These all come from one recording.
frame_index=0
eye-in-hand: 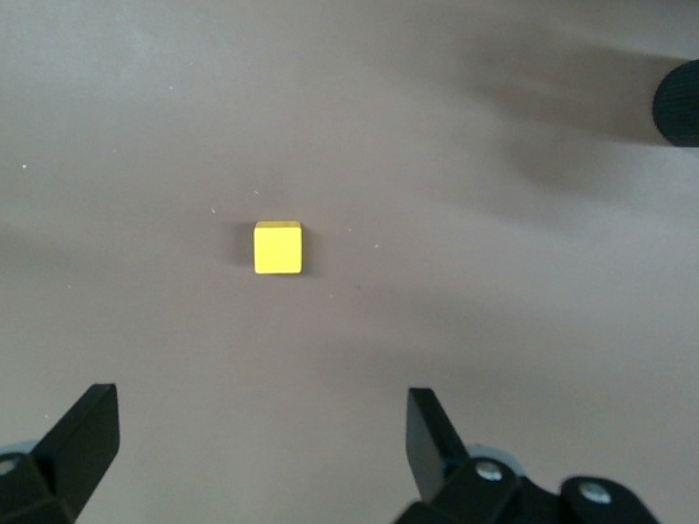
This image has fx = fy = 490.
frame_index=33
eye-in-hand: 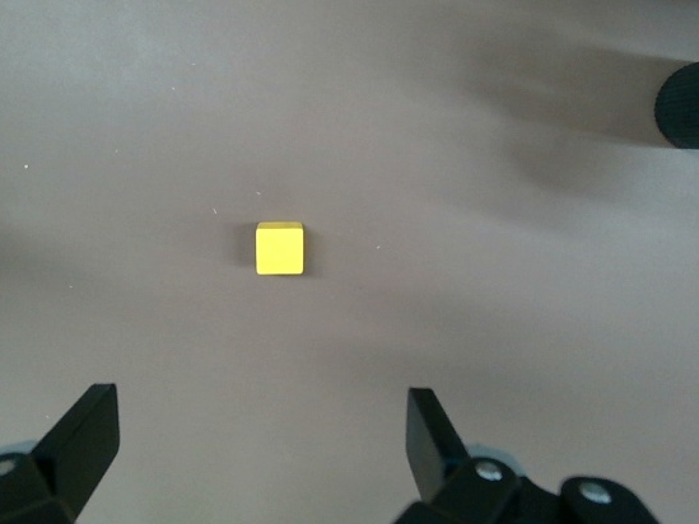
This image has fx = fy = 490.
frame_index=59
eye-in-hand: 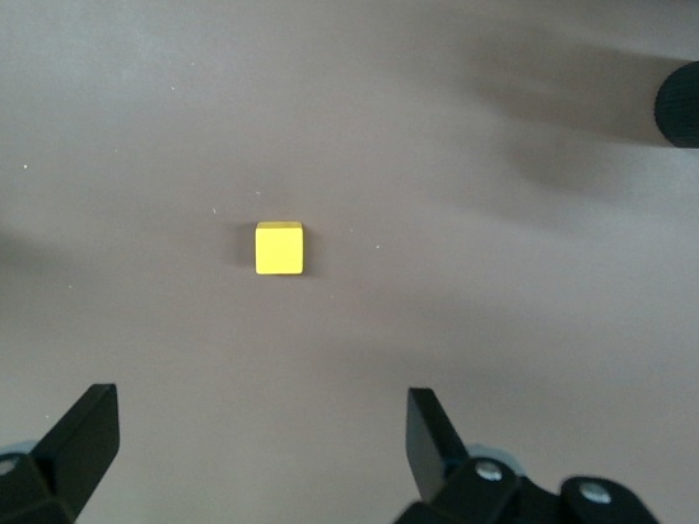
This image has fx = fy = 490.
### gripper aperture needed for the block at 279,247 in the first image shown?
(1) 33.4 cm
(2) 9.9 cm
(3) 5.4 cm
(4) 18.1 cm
3

